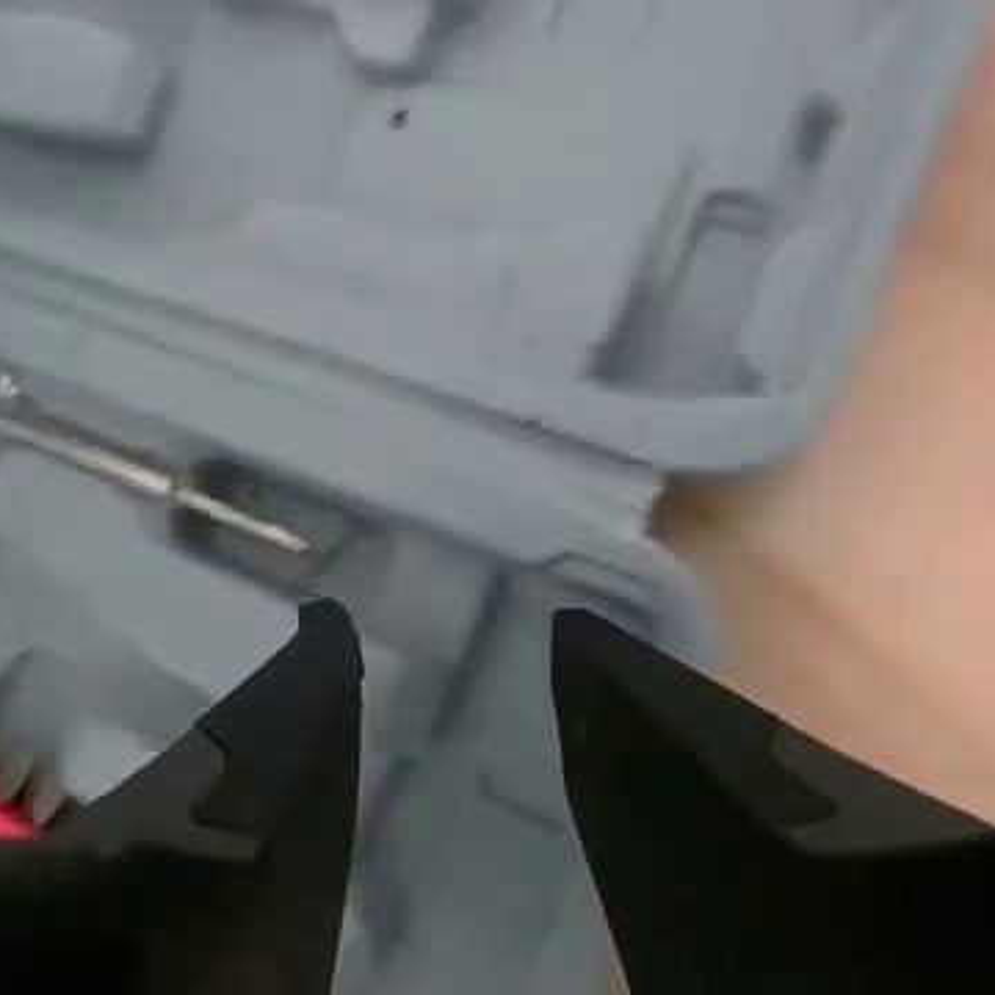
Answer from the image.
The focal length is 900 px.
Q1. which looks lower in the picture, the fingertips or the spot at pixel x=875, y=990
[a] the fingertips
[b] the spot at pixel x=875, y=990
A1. [b]

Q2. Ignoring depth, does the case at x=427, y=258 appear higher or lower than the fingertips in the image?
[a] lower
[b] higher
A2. [b]

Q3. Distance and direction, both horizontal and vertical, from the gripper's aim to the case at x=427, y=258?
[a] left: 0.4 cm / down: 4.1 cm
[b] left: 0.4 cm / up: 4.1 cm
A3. [b]

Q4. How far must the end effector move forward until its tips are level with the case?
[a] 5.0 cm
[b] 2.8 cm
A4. [a]

